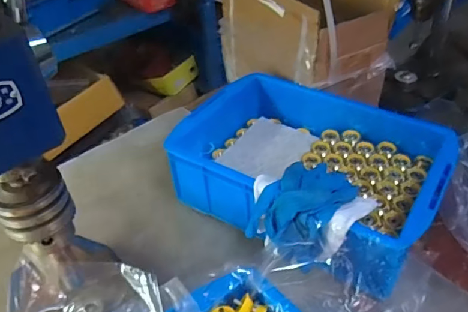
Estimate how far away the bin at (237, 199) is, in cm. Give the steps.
Opposite edges: (192, 111), (430, 226)
True size ≈ 37.7 cm
Size in the image = sqrt((430 - 192)^2 + (226 - 111)^2) = 264 px
Focal length ≈ 430 px
Depth = focal length * true size / size in the image = 430 * 37.7 / 264 = 61.4 cm
